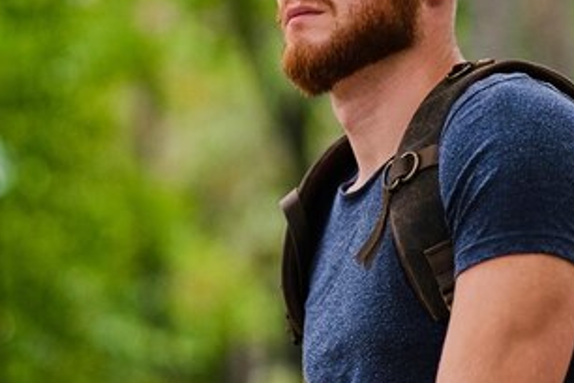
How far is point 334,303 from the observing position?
5231 mm

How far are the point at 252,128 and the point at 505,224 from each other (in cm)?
6696

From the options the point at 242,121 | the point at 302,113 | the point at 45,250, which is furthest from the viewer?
the point at 242,121

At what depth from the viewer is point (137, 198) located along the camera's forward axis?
44779mm

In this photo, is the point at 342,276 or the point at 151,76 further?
the point at 151,76

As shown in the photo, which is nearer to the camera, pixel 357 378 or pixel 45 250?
pixel 357 378

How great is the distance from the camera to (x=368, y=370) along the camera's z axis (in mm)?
4955

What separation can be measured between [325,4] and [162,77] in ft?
173

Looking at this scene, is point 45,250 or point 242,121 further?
point 242,121

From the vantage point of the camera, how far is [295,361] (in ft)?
135

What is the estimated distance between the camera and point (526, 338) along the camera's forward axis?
4.42m

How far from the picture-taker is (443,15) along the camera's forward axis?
543 cm

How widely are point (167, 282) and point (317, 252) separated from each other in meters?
48.9

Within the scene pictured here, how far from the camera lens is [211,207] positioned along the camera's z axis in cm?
7735

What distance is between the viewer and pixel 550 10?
1824 inches

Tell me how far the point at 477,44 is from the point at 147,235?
13342 millimetres

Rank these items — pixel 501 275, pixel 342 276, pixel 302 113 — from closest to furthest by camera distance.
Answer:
pixel 501 275
pixel 342 276
pixel 302 113

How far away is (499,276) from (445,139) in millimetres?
395

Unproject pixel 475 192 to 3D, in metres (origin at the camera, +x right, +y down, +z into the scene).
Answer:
(0.24, 0.00, 4.53)

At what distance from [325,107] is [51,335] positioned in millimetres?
8765

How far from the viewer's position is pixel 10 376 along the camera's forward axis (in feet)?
131

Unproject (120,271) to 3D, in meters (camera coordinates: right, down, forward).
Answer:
(-2.20, 1.06, 46.46)

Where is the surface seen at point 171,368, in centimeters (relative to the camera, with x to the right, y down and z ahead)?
(-172, 265, 5227)
